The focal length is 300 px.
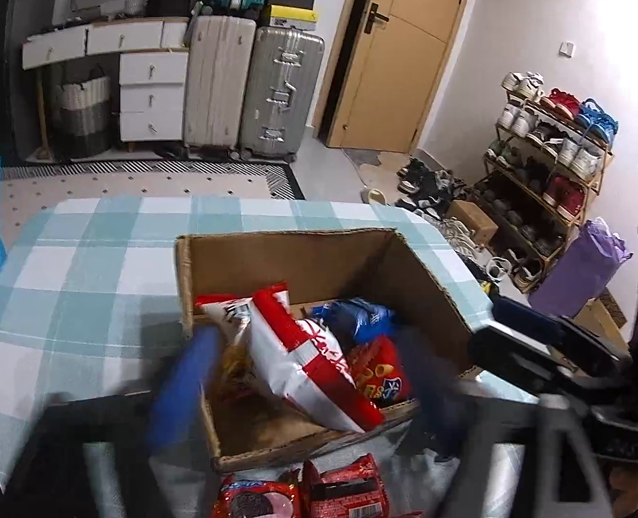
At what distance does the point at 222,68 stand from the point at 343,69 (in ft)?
3.616

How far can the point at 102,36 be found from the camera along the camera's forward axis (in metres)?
0.964

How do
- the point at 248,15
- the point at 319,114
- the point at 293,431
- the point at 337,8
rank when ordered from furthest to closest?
1. the point at 319,114
2. the point at 337,8
3. the point at 248,15
4. the point at 293,431

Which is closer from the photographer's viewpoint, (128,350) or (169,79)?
(128,350)

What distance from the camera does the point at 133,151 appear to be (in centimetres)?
165.7

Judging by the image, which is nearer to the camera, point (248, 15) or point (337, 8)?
point (248, 15)

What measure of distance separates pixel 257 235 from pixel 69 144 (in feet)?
6.852

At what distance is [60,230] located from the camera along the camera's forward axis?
13.71 inches

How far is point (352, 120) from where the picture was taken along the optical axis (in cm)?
234.8

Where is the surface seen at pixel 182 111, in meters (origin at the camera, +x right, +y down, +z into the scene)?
(-0.841, -0.916, 1.538)

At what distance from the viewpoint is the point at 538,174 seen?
1469 millimetres

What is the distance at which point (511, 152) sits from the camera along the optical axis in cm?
161.3

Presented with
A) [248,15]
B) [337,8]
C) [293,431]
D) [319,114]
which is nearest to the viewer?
[293,431]

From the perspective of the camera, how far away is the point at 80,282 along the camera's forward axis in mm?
302

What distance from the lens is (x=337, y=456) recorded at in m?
0.249

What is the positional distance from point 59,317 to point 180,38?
1.724 metres

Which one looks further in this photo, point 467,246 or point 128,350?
point 467,246

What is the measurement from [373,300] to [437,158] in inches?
108.28

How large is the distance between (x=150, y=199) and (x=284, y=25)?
5.378 feet

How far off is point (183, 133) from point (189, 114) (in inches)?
5.65

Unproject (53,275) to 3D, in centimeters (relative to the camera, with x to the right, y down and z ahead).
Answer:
(-37.3, 2.6, 29.1)

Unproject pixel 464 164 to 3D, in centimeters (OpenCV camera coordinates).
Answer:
(130.5, -82.8, 231.9)

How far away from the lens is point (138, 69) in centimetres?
122.6
